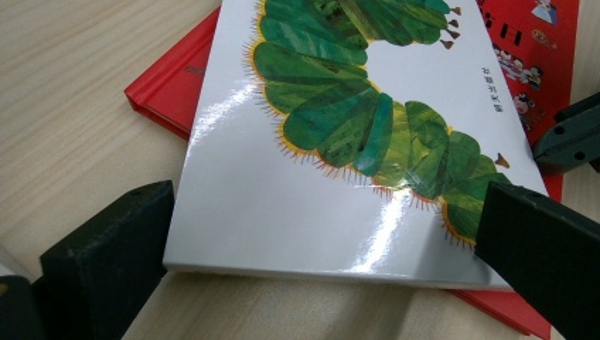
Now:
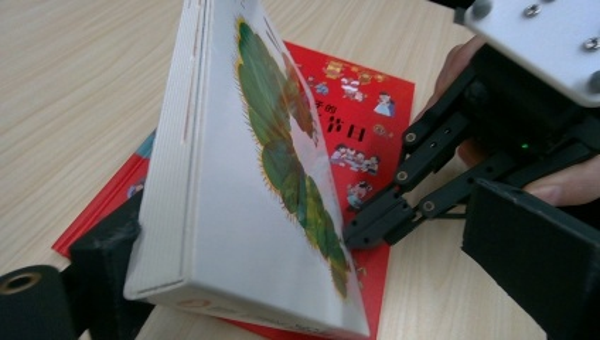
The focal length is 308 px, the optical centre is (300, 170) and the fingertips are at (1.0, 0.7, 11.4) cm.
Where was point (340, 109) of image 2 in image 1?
[488, 2]
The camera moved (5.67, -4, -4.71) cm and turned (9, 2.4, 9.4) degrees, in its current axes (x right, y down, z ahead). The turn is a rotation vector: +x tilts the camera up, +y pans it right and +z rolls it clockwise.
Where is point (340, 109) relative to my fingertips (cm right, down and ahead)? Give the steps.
In image 1: (488, 2)
Lens distortion: small
Corrected for the turn = (488, 2) rotated by (-9, -2.4, -9.4) degrees = (435, 39)
Parallax in x = 435 - 340 = 95 px
Pixels from centre = 435 - 300 = 135 px
Depth = (focal length * move right - pixels from centre * move ahead) / parallax = (308 * 5.67 - 135 * (-4.71)) / 95 = (1746.36 - (-635.85)) / 95 = 2382.21 / 95 = 25.1 cm
Right of the camera = (x - centre x) * depth / focal length = (340 - 300) * 25.1 / 308 = 3.3 cm
Down from the camera = (y - centre y) * depth / focal length = (109 - 170) * 25.1 / 308 = -5.0 cm
Offset = (right, down, depth) - fingertips = (3.3, -5.0, 25.1) - (1.0, 0.7, 11.4) = (2.3, -5.7, 13.7) cm
Would the fingertips close on that exact spot? no
